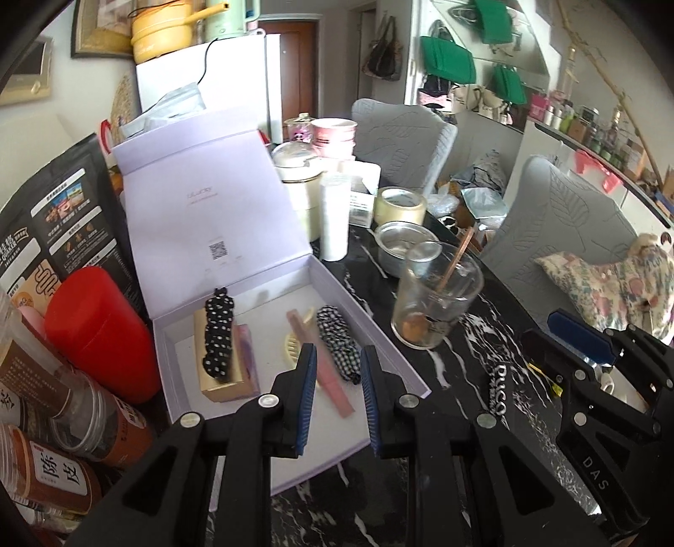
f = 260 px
[request] Work out how far the open lilac box at column 379, row 337 is from the camera's viewpoint. (Unit: inches) Just the number.
[reply] 10.1
[request] which is nearer, the checkered scrunchie at column 337, row 341 or the polka-dot scrunchie at column 217, row 333
[reply] polka-dot scrunchie
[request] Please report the distance between the lens and the white tumbler at column 335, row 217. (Unit: inches) Just the number.
[reply] 14.0
[request] Which of these is closer to the viewer: pixel column 325, row 200 or the gold box at column 223, row 385?
[reply] gold box at column 223, row 385
[request] Can you tell if pixel column 233, row 290 is more than 5.2 inches away from the camera? Write 1 for yes and 0 for no.
[reply] 1
[request] Is pixel column 321, row 84 in excess of 80 inches from the lens? Write 1 for yes and 0 for no.
[reply] 1
[request] I want to know how far the checkered scrunchie at column 337, row 341 is from pixel column 410, row 124. (Unit: inches) Just the number.
[reply] 25.1
[request] Now determine: pixel column 410, row 124 or pixel column 515, row 206, which is farther from the camera?
[reply] pixel column 410, row 124
